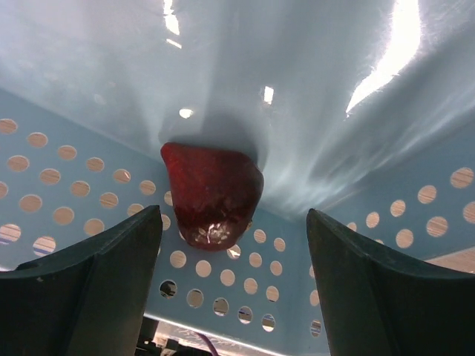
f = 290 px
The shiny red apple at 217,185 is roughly 1.7 inches across.
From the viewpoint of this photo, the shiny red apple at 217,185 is 5.4 inches away.
